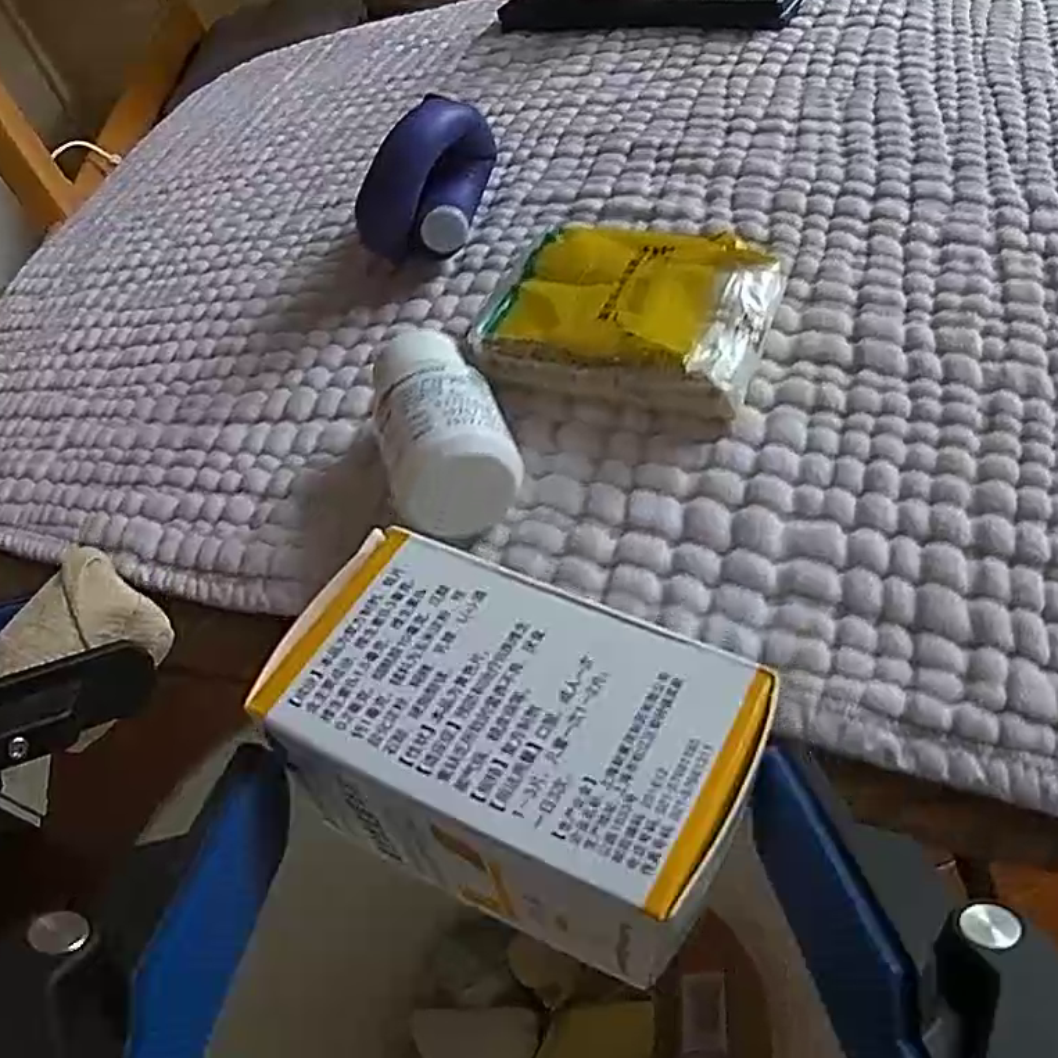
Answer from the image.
- If the yellow packet at 631,315 got shoved toward the white pill bottle at 444,433, would it move to the right from the camera's view?
= no
- Counting the yellow packet at 631,315 and the white pill bottle at 444,433, how many lie further left in the image than the white pill bottle at 444,433: none or one?
= none
